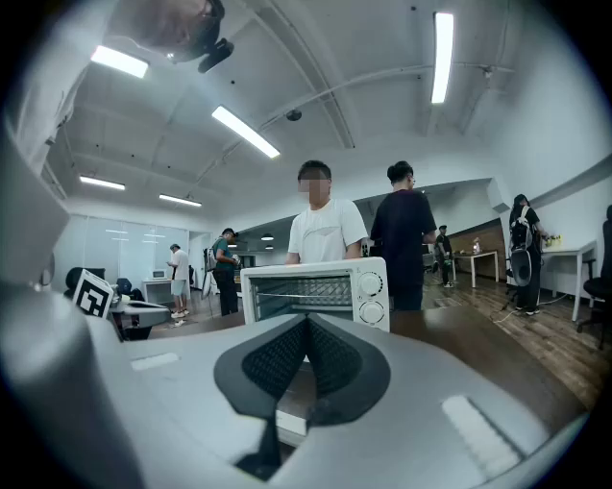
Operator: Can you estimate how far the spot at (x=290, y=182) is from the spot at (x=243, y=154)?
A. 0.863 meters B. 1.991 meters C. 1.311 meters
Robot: C
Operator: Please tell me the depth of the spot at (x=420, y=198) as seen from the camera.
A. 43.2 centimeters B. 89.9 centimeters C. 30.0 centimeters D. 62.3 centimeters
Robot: B
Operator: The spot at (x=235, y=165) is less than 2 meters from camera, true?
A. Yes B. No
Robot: B
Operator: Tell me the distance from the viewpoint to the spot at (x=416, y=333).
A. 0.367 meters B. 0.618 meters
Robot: A
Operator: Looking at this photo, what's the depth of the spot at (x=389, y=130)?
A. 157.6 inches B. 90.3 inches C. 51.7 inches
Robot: B
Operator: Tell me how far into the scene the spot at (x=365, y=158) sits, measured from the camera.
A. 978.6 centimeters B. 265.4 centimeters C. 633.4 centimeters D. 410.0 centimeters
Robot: B
